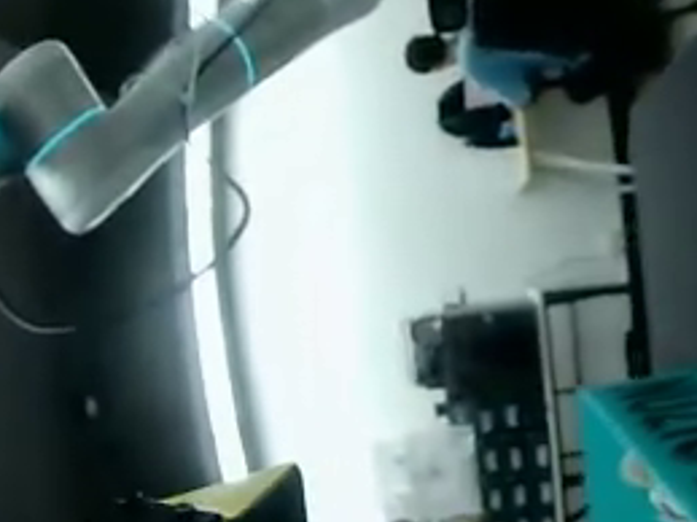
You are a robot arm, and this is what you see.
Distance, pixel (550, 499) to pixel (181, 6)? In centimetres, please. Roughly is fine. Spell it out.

Three hundred forty centimetres

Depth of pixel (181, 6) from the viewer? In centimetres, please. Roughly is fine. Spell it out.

Three hundred one centimetres

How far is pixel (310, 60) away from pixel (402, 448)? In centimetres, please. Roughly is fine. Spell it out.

Two hundred thirty-seven centimetres

